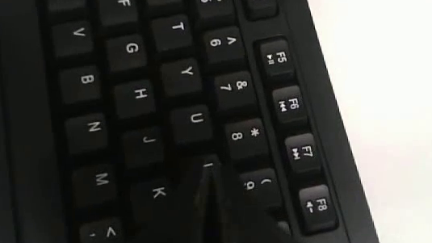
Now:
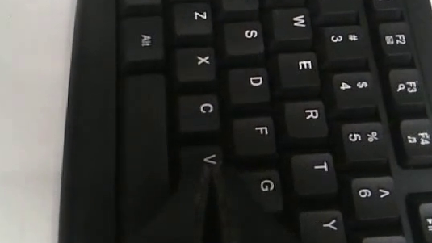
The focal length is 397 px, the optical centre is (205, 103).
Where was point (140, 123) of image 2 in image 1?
[12, 9]
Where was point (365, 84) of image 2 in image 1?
out of view
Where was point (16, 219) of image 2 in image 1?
out of view
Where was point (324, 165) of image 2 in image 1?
[180, 24]
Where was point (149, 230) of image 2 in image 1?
on the gripper
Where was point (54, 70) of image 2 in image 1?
out of view
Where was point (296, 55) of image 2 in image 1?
out of view
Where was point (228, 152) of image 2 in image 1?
[95, 25]
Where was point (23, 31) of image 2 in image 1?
out of view
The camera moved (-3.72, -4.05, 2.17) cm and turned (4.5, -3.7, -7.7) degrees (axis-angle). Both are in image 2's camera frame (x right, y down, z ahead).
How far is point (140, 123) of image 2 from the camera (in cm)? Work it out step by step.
In image 1: (12, 9)
Lens distortion: small
Without the rotation = (12, 9) rotated by (-4.5, 3.7, 7.7) degrees = (57, 21)
Disparity in y = 21 − 123 = -102 px
Pixels from centre = 21 − 103 = -82 px
Depth = (focal length × move down − pixels from centre × move ahead) ÷ disparity = (397 × (-4.05) − (-82) × 2.17) ÷ (-102) = (-1607.85 − (-177.94)) ÷ (-102) = -1429.91 ÷ (-102) = 14.0 cm
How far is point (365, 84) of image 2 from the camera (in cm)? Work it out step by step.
In image 1: out of view, so can't triangulate
Depth ≈ 14.6 cm
